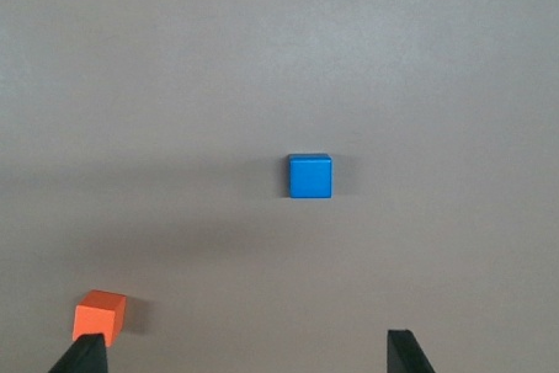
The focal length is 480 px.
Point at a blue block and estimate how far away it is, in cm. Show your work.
Pixel: (309, 169)
Edge pixels: (310, 154), (310, 197)
Apparent size = 197 − 154 = 43 px
Physical size ≈ 5.2 cm
Depth = focal length × physical size ÷ apparent size = 480 × 5.2 ÷ 43 = 58.0 cm
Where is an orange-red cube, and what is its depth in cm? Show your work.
Pixel: (101, 310)
Edge pixels: (75, 313), (122, 322)
Apparent size = √((122 − 75)² + (322 − 313)²) = 48 px
Physical size ≈ 5.9 cm
Depth = focal length × physical size ÷ apparent size = 480 × 5.9 ÷ 48 = 59.0 cm
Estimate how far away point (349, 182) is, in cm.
62.0
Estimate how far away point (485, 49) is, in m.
0.595
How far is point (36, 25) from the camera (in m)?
0.589
